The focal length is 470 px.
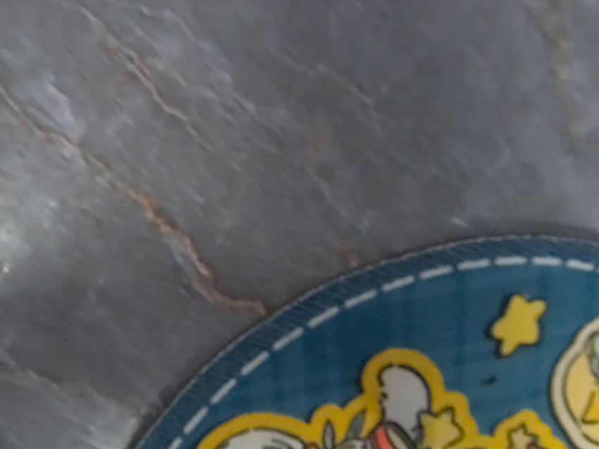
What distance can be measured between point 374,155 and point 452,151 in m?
0.016

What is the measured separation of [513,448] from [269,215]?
7.9 cm

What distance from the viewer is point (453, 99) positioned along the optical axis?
9.6 centimetres

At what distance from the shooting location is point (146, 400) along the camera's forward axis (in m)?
0.091

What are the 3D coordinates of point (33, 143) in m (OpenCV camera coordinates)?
(-0.046, -0.013, 0.075)

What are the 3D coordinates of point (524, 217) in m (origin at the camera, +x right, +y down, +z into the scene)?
(0.044, -0.001, 0.107)

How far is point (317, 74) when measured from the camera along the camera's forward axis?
88 millimetres

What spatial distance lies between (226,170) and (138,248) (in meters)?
0.021

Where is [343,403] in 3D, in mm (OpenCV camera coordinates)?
(8, 36, 103)

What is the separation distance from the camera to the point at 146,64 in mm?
78

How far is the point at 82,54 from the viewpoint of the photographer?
75 millimetres

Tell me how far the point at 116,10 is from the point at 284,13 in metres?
0.028

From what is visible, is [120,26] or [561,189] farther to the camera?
[561,189]

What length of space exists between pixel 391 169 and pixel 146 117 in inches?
1.85

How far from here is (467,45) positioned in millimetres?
95

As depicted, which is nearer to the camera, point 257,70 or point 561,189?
point 257,70

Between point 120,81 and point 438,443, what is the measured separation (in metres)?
0.098

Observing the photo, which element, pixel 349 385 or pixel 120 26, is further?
pixel 349 385

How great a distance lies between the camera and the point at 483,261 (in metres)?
0.105

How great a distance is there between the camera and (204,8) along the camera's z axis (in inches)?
3.13

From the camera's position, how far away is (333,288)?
0.319ft
